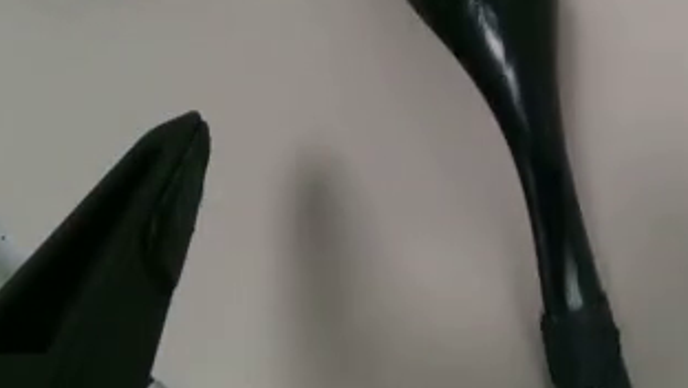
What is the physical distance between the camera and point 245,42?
170mm

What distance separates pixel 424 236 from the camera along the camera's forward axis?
0.16 meters

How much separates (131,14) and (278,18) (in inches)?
1.35

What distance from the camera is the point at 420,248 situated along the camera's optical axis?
0.16 m

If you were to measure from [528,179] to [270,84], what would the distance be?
64 mm

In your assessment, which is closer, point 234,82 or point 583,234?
point 583,234

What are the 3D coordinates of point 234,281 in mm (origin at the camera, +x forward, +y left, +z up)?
(166, 24, -19)

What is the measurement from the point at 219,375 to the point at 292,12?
0.08 meters

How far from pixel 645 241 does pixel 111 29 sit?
0.13 meters

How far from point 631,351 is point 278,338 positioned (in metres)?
0.08

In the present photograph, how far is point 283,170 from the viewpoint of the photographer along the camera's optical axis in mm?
167

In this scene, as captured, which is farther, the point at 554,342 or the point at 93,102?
the point at 93,102

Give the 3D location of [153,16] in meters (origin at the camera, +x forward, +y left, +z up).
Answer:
(0.172, 0.044, 0.042)

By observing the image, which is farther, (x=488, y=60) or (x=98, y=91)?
(x=98, y=91)

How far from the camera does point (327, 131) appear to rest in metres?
0.17

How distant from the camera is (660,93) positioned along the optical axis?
0.16m

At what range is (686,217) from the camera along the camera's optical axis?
0.16m

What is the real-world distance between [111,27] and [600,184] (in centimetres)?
11.9

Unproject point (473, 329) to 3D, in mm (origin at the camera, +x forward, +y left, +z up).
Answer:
(160, -29, -30)

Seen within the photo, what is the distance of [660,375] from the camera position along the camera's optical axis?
0.511ft

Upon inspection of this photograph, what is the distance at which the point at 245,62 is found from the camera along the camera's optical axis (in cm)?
17.0
